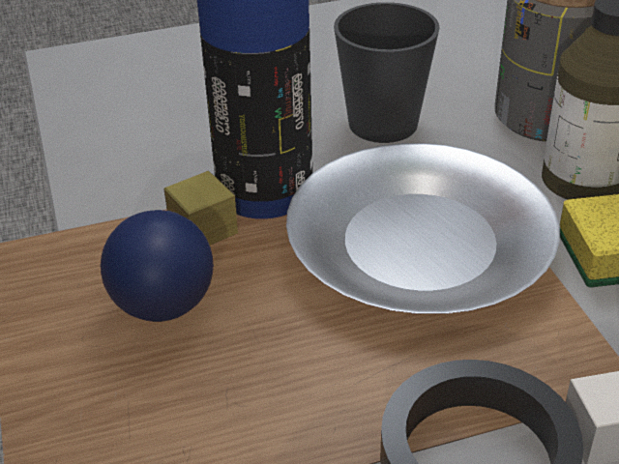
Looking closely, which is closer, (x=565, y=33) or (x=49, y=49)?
(x=565, y=33)

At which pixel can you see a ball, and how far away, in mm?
(157,265), 542 mm

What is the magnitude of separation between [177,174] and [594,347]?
31.9 centimetres

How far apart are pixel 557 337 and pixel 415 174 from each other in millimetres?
168

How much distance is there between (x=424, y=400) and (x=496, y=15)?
1.606 feet

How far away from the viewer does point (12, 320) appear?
589 mm

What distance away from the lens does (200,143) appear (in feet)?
2.42

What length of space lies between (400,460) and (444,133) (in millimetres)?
332

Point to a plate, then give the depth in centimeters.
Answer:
(423, 228), 64.3 centimeters

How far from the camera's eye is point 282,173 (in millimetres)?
641

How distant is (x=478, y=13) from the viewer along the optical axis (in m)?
0.90

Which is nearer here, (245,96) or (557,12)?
(245,96)

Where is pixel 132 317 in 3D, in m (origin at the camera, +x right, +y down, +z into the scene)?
(-0.109, 0.052, 0.589)

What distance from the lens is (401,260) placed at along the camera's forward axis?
0.62 m

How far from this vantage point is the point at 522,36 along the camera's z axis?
0.68m

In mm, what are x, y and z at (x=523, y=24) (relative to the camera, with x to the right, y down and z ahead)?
(151, -146, 678)

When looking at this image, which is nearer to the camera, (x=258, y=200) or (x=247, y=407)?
(x=247, y=407)

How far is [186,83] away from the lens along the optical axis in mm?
806

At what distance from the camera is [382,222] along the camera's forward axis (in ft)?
2.13
